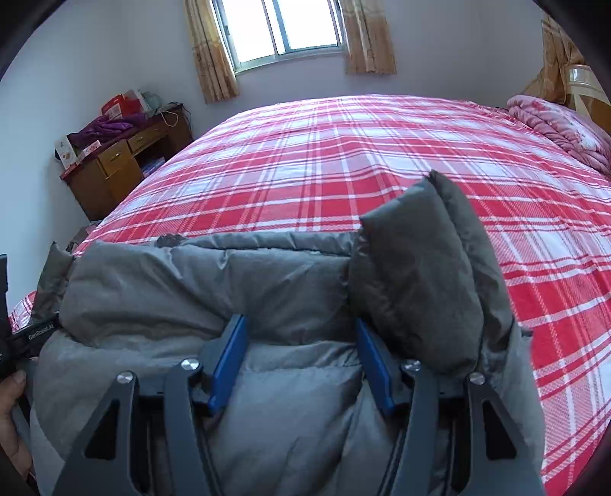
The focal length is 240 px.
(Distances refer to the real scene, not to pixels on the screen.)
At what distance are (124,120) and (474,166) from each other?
196.2cm

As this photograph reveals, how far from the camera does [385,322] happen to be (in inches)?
3.73

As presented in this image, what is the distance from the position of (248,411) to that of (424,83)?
7.096 feet

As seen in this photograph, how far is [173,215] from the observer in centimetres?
30.6

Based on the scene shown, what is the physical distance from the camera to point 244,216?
25.9 cm

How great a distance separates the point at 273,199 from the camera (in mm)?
273

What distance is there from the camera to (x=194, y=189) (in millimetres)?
358

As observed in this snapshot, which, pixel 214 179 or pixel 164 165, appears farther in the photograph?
pixel 164 165

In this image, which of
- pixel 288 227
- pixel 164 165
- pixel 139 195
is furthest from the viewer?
pixel 164 165

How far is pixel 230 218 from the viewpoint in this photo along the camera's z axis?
263 millimetres

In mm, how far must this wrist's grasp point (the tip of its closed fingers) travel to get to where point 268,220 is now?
141

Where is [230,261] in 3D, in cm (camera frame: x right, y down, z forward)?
(-3.8, 0.1, 12.8)

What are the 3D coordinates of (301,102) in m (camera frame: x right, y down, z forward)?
(0.016, -0.774, 0.957)

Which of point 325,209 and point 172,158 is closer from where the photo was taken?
point 325,209

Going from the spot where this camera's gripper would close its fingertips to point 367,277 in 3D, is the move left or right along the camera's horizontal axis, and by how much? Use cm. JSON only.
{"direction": "right", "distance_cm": 3.0}

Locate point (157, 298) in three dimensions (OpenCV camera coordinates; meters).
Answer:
(-0.083, 0.023, 0.120)

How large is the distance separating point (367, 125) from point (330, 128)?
3.32 inches

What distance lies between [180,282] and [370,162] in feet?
0.944

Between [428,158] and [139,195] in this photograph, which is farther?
[139,195]

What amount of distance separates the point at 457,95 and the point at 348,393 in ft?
7.374

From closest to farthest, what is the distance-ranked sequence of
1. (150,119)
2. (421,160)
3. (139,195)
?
1. (421,160)
2. (139,195)
3. (150,119)

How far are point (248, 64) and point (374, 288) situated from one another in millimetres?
2222

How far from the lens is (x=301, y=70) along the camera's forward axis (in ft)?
4.713

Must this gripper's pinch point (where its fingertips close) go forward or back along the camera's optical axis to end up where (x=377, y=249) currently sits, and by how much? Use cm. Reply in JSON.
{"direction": "back", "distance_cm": 3.3}

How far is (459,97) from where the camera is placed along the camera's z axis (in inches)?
48.57

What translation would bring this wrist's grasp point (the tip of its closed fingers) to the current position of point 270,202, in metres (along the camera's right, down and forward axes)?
(-0.034, -0.106, 0.142)

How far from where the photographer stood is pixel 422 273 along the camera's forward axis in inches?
3.33
